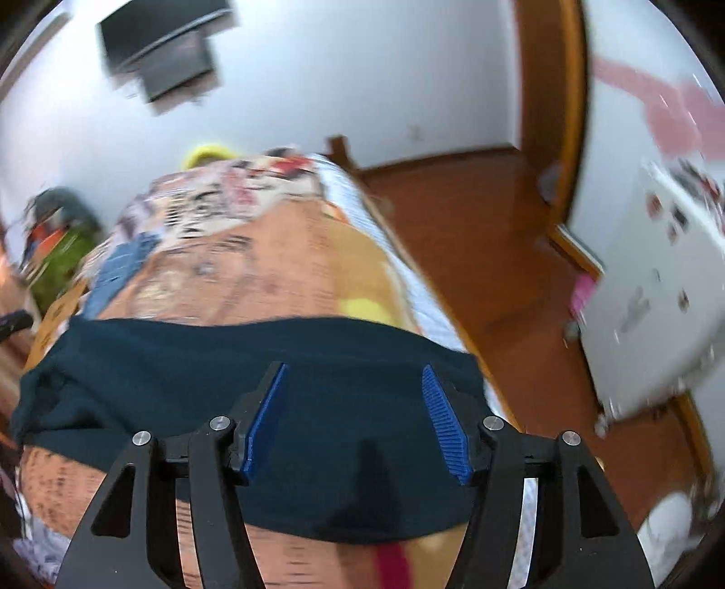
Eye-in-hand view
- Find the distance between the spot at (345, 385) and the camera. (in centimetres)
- 23 cm
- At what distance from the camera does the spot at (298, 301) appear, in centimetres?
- 31 cm
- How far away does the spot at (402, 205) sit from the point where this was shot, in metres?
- 1.43 m
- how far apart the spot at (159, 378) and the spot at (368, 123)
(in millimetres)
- 1700 mm
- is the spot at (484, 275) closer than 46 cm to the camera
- no
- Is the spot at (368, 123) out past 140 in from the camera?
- no
